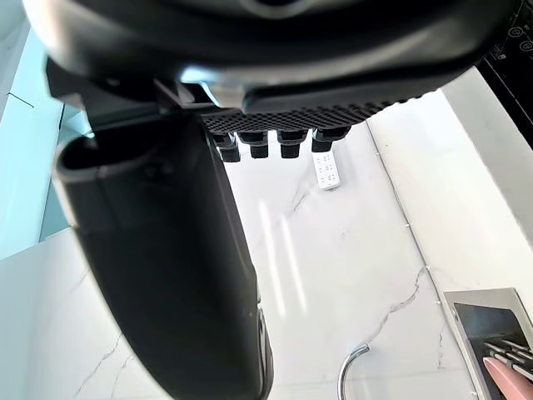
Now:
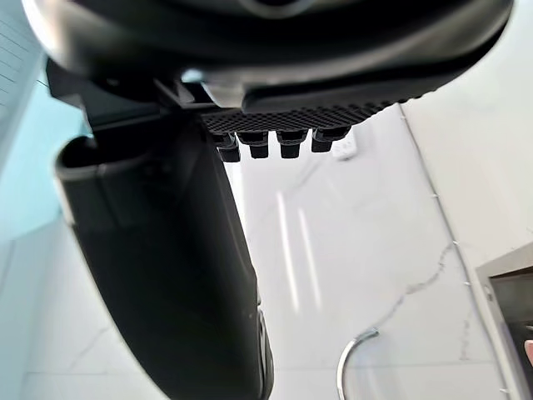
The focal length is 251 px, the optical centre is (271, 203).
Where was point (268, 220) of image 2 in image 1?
[263, 247]
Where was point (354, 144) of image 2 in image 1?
[337, 177]
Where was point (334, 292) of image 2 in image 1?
[327, 314]
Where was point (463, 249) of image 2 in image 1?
[434, 273]
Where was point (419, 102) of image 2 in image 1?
[391, 146]
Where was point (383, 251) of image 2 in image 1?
[368, 275]
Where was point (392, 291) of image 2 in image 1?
[377, 310]
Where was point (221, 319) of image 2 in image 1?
on the gripper
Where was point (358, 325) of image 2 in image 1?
[350, 343]
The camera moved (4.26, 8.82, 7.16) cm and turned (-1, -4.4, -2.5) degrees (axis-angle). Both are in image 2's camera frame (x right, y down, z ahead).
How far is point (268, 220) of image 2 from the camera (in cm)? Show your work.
Match in image 1: (263, 247)
Lens distortion: small
With the camera's turn undone = (263, 247) rotated by (1, 4.4, 2.5) degrees = (280, 243)
Parallax in y = 243 - 220 = 23 px
Pixels from centre = 243 - 203 = 40 px
Depth = (focal length * move down - pixels from centre * move ahead) / parallax = (251 * 8.82 - 40 * 7.16) / 23 = (2213.82 - 286.4) / 23 = 1927.42 / 23 = 83.8 cm
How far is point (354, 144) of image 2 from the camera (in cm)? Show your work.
Match in image 1: (337, 177)
Lens distortion: small
With the camera's turn undone = (337, 177) rotated by (1, 4.4, 2.5) degrees = (359, 175)
Parallax in y = 175 - 144 = 31 px
Pixels from centre = 175 - 203 = -28 px
Depth = (focal length * move down - pixels from centre * move ahead) / parallax = (251 * 8.82 - (-28) * 7.16) / 31 = (2213.82 - (-200.48)) / 31 = 2414.3 / 31 = 77.9 cm
